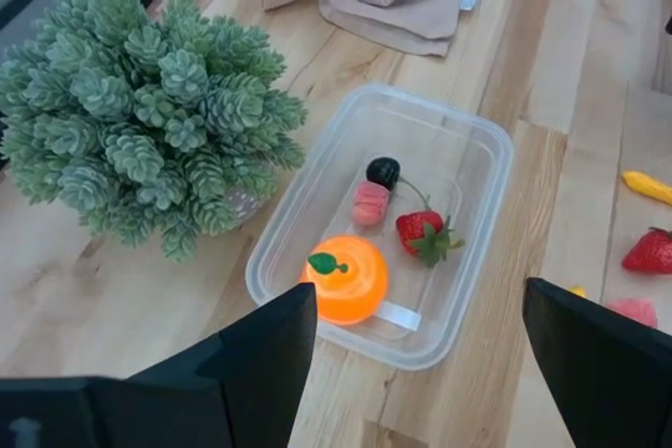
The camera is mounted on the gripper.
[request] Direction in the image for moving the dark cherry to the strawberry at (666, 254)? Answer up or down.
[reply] Down
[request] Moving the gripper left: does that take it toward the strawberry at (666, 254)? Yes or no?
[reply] No
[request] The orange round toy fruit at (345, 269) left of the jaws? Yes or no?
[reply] Yes
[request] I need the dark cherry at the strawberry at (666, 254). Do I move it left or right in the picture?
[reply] Right
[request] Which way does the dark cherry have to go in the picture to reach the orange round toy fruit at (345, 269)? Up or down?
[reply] Down
